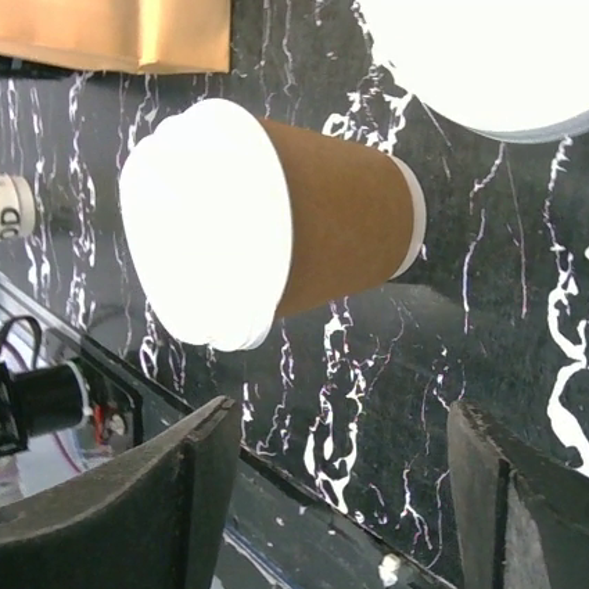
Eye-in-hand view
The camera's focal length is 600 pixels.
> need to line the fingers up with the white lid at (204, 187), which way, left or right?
left
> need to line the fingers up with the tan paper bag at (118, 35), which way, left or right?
left
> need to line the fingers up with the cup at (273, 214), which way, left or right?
left
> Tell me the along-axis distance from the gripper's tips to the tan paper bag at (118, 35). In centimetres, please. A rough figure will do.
23 centimetres
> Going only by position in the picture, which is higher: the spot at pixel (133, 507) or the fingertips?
the fingertips
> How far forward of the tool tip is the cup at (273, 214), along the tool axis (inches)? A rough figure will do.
3 inches
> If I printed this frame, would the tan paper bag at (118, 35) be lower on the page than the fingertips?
no
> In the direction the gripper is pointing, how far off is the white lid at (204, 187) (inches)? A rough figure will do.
3 inches
